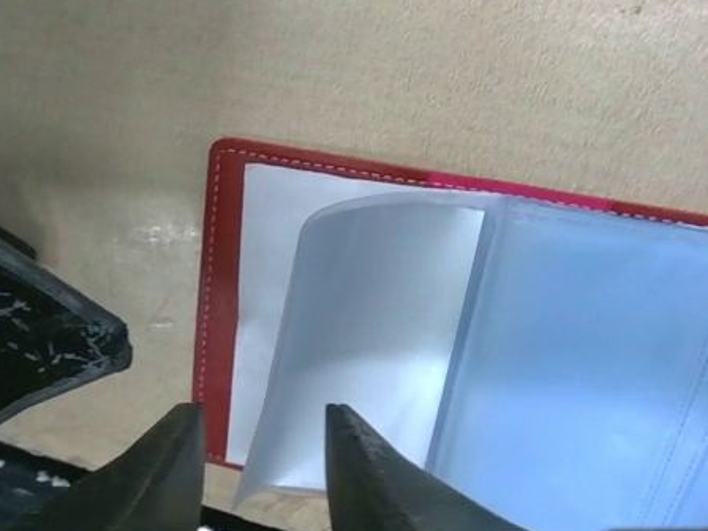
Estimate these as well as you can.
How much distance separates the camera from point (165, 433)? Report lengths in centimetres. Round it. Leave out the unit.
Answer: 11
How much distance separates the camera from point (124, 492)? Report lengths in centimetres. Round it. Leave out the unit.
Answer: 9
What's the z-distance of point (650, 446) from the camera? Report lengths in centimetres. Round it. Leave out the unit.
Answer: 19
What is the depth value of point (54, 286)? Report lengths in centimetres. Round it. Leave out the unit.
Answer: 14
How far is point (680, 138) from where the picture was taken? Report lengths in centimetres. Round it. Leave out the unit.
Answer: 17
